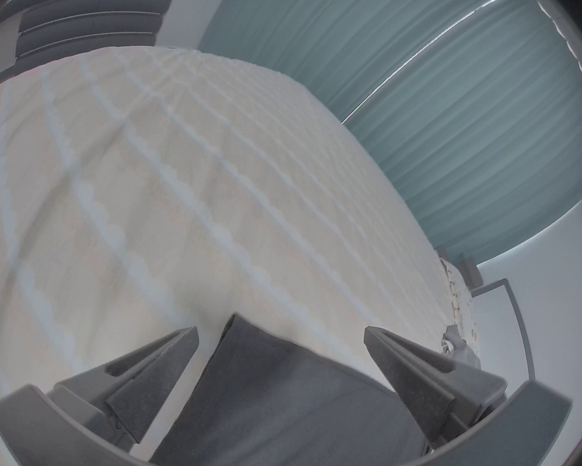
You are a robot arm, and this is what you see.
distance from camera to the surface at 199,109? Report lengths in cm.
About 24.0 cm
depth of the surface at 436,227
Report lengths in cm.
About 130.4 cm
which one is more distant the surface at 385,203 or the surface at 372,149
The surface at 372,149
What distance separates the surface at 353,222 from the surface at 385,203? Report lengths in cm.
About 34.0 cm
